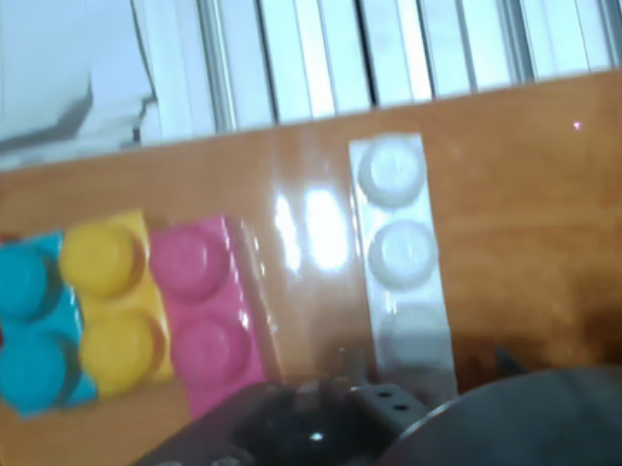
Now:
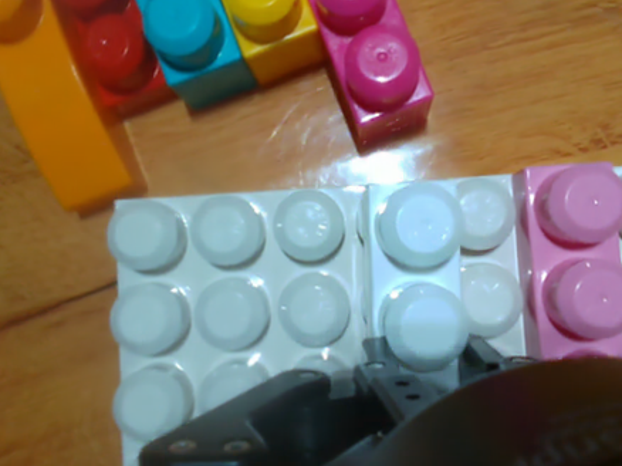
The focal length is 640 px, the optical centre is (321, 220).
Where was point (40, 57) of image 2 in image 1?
out of view
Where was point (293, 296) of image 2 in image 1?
out of view
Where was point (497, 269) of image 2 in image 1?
out of view
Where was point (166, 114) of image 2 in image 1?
hidden
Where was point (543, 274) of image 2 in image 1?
out of view
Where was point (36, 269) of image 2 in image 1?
out of view
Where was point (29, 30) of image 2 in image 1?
out of view
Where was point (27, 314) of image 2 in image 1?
out of view
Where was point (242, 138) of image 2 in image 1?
[107, 427]
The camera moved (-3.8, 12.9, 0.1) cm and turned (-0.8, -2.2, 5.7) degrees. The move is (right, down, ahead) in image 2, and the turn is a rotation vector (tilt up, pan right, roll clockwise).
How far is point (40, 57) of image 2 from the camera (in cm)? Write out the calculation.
In image 1: out of view, so can't triangulate
Depth by eye ≈ 25.0 cm
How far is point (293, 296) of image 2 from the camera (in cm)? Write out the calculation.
In image 1: out of view, so can't triangulate
Depth by eye ≈ 20.0 cm
